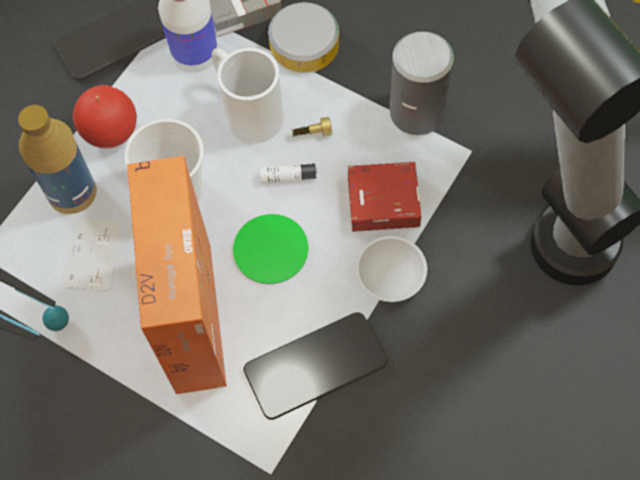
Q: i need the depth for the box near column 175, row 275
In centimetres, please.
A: It's 95.6 cm away.
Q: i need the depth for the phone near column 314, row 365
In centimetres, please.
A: It's 112.5 cm away.
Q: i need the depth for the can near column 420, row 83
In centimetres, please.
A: It's 114.3 cm away.
